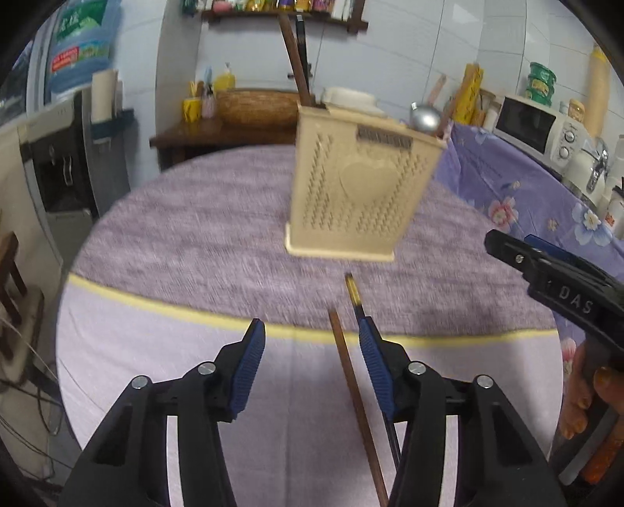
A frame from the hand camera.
Question: Which one's nearer, point 223,176 or point 298,64?
Answer: Point 298,64.

Question: Which one's nearer, point 489,125 or point 143,275?
Answer: Point 143,275.

Question: Which one's nearer, point 303,191 or point 224,229?
Answer: Point 303,191.

Question: please estimate depth for point 477,310
Round it.
Answer: 24 centimetres.

